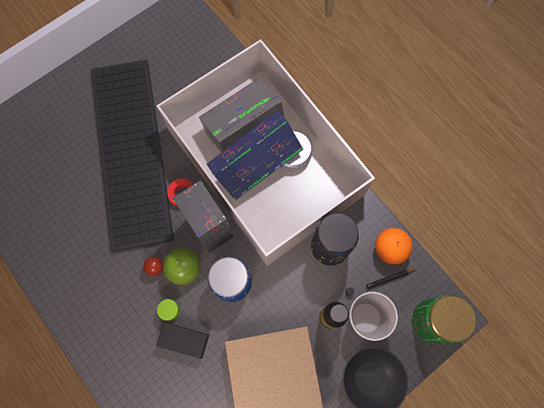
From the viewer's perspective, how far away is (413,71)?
6.630 feet

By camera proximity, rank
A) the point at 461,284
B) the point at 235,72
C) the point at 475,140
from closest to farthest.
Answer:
1. the point at 235,72
2. the point at 461,284
3. the point at 475,140

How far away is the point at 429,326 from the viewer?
91.4cm

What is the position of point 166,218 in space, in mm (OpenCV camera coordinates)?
(-224, 30, 1064)

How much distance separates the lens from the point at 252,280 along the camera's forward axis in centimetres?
104.2

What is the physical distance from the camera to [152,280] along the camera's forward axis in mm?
1043

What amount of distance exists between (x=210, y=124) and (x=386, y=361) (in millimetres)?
596

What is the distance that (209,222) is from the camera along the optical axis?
0.911 m

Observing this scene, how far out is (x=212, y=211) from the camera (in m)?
0.916

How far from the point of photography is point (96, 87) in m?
1.147

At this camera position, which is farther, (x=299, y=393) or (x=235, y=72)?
(x=235, y=72)

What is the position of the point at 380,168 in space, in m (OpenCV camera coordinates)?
(0.412, -0.134, 1.912)

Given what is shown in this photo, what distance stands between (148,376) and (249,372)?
20.6 centimetres

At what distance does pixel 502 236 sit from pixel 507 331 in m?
0.338

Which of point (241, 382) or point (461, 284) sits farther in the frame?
point (461, 284)

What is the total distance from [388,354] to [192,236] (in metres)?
0.461

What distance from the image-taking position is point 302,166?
1.079 m

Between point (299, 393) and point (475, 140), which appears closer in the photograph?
point (299, 393)

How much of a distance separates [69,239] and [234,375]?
451mm

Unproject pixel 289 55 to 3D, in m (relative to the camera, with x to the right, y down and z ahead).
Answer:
(0.071, -0.602, 2.043)

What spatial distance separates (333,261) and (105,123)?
586 millimetres

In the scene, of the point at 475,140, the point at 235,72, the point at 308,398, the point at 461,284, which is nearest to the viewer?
the point at 308,398

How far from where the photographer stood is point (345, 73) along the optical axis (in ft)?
6.629
